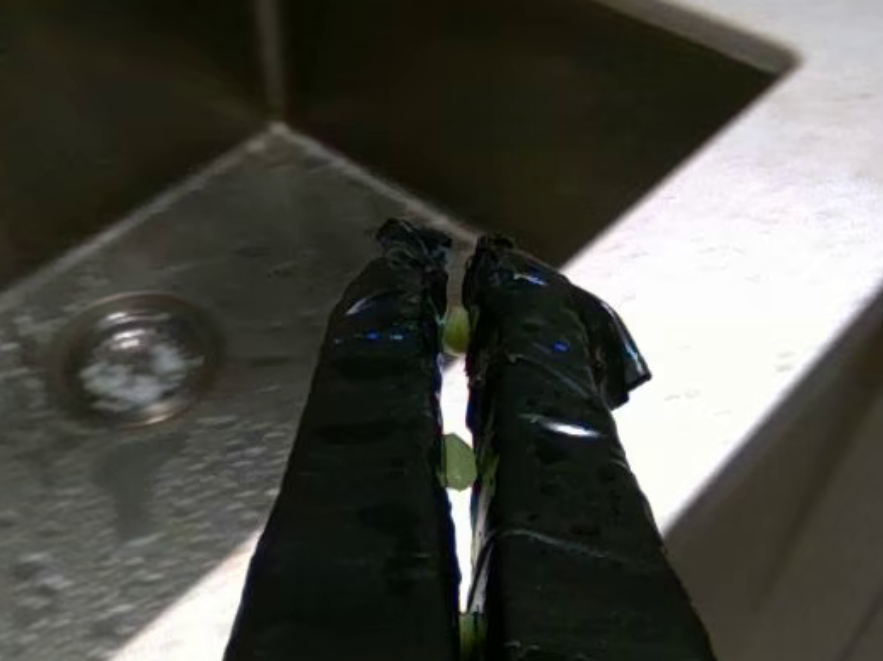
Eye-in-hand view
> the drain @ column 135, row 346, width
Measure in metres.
Around 0.103 metres
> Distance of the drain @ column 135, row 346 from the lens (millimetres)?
Around 716 millimetres
